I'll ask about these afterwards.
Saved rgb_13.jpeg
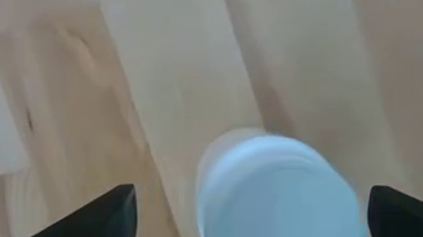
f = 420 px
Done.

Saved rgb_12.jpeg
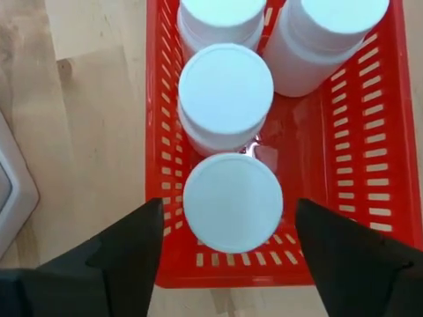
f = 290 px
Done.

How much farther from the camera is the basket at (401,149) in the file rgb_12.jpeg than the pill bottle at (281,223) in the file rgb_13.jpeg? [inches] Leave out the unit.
0.9

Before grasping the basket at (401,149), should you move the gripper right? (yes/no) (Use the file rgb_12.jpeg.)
yes

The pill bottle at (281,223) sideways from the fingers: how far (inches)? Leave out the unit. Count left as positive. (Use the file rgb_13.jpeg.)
-0.2

